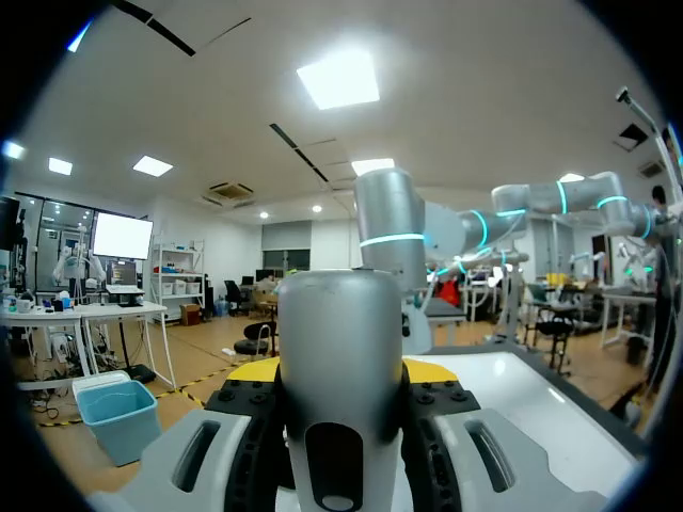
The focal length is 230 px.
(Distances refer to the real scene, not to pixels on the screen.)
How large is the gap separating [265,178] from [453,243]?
11.978ft

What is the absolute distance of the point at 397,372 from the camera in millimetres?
79

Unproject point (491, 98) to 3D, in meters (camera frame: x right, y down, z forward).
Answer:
(1.399, -1.605, 1.399)

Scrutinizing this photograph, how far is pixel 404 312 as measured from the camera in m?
0.302

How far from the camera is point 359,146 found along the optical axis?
8.534 ft

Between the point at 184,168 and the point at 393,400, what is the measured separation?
385.9 centimetres

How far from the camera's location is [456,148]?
2446 mm

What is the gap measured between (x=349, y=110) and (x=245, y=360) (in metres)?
2.984

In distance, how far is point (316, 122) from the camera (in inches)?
81.88

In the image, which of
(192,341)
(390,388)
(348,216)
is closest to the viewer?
(390,388)

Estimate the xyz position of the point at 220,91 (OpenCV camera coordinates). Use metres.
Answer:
(-1.148, -1.573, 1.352)

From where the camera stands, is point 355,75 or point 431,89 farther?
point 431,89

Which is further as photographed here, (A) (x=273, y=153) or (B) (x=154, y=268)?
(B) (x=154, y=268)

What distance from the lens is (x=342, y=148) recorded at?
8.747 ft

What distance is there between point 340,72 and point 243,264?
5198mm

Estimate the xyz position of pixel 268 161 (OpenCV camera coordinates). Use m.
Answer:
(-1.117, -1.463, 2.852)

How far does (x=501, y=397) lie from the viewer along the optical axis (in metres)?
0.330

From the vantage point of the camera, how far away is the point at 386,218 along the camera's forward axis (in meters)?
0.303

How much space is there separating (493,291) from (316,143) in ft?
13.537

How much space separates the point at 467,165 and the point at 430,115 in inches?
51.57

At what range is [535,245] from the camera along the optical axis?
4.143 m

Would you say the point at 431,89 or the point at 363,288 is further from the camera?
the point at 431,89

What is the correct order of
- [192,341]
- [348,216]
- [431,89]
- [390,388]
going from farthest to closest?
[348,216] > [192,341] > [431,89] > [390,388]
